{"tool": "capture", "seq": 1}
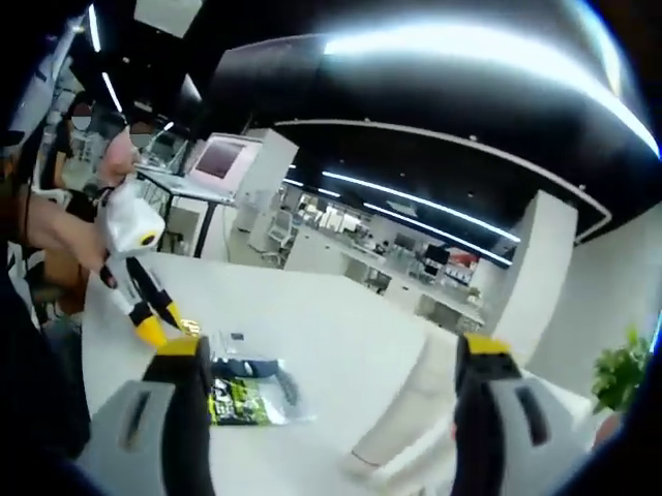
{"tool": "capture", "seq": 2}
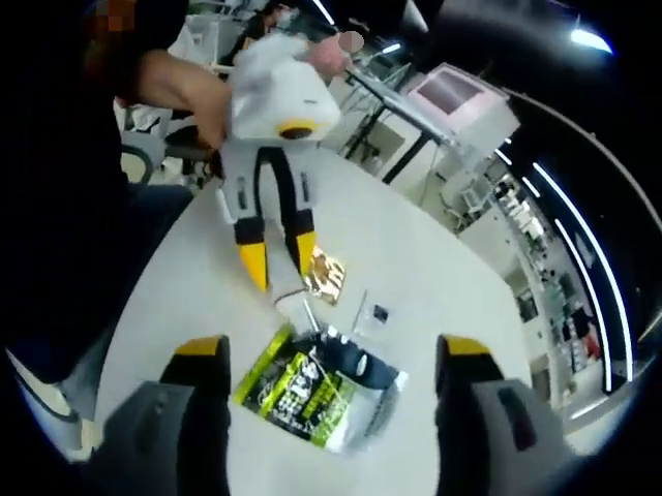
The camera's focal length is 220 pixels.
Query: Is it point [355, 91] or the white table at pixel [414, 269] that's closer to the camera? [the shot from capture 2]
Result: the white table at pixel [414, 269]
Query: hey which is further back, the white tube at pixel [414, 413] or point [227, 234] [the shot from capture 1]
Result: point [227, 234]
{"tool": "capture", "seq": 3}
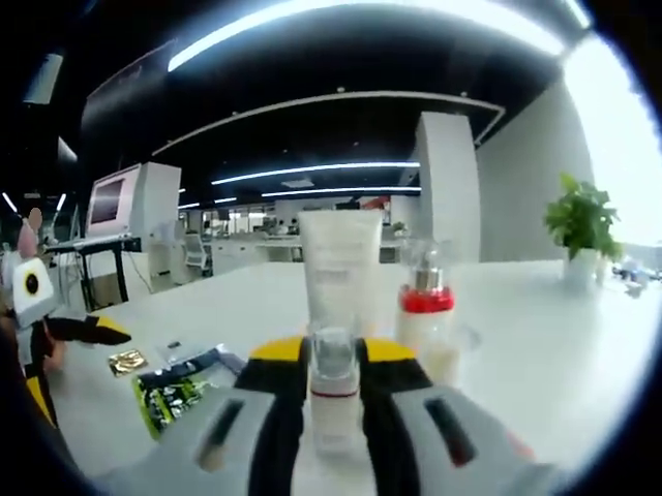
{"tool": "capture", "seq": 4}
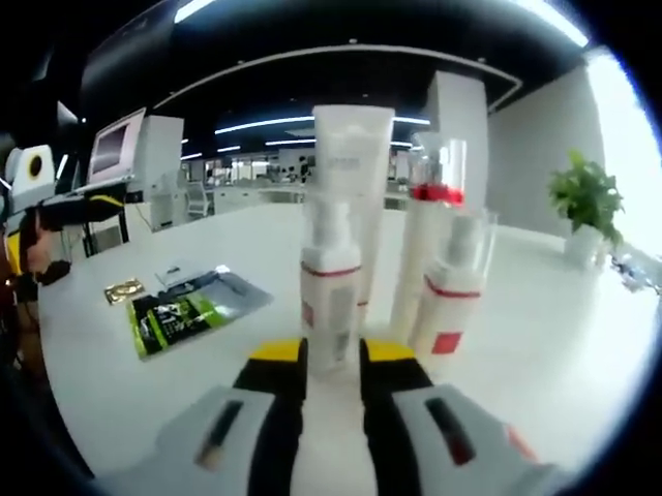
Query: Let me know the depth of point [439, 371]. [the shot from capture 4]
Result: 0.10m
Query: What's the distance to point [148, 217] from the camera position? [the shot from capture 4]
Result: 1.51m
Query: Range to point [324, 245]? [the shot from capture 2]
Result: 0.28m
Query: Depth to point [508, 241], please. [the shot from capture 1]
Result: 3.41m
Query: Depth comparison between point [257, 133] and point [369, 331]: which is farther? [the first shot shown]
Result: point [257, 133]
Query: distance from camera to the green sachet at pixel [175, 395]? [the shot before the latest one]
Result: 0.14m
